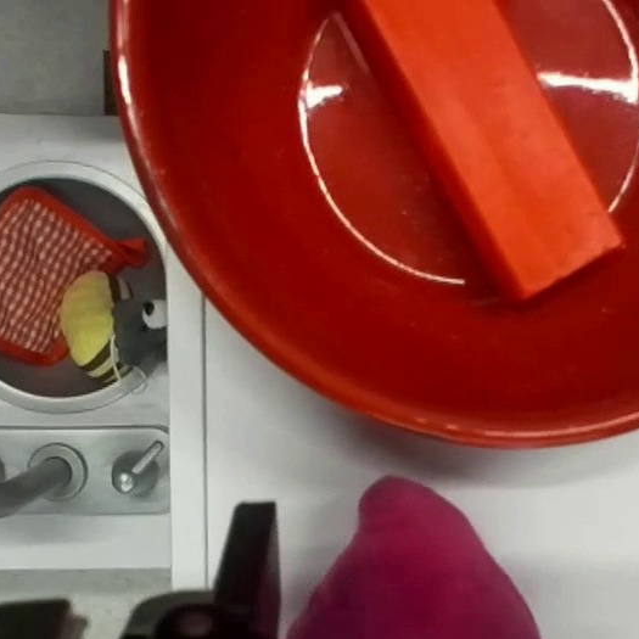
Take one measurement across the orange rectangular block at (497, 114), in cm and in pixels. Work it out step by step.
Actual span ≈ 3.0 cm
Edges: (426, 155), (542, 89)
Apparent span = sqrt((542 - 426)^2 + (155 - 89)^2) = 133 px
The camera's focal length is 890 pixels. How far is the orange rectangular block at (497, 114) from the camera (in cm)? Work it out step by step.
Distance from the camera = focal length * actual span / apparent span = 890 * 3.0 / 133 = 20.1 cm
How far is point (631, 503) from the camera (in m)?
0.238
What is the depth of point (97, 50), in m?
1.008
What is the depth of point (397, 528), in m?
0.201
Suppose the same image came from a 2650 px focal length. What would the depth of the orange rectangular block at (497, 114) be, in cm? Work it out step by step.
Distance from the camera = focal length * actual span / apparent span = 2650 * 3.0 / 133 = 59.8 cm
